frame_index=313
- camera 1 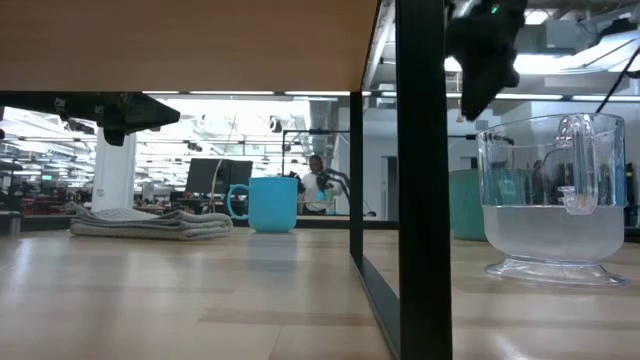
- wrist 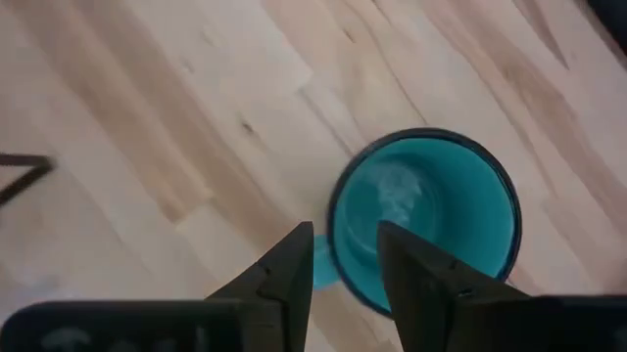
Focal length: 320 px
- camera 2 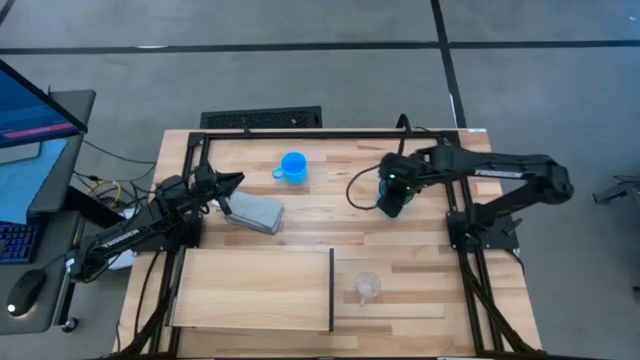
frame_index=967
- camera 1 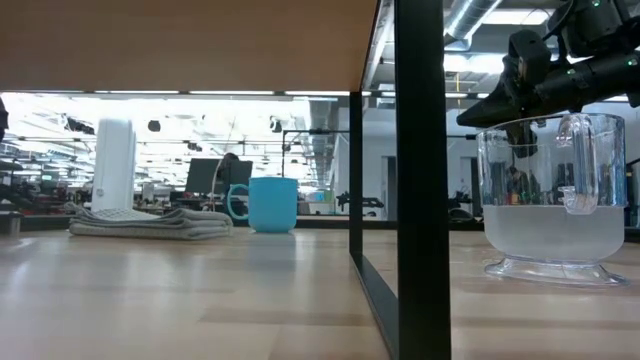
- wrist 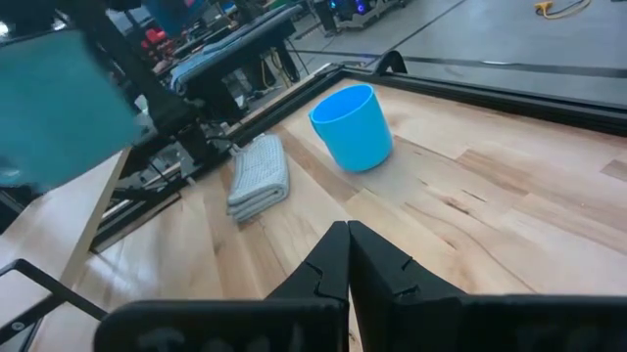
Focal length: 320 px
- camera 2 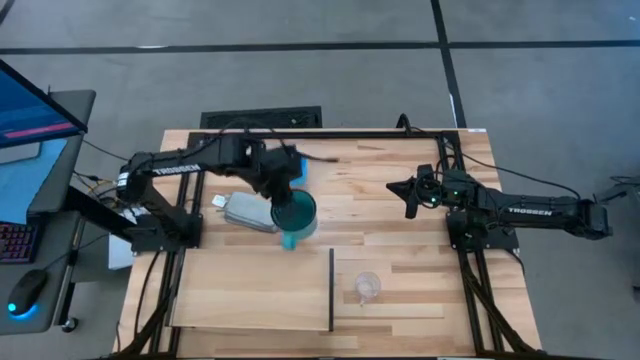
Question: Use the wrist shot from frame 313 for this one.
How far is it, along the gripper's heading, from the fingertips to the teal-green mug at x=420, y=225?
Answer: 14.3 centimetres

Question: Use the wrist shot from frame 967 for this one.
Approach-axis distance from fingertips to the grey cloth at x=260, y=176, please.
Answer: 38.8 centimetres

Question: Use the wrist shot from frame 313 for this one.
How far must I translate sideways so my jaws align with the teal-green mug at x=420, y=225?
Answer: right 7.9 centimetres

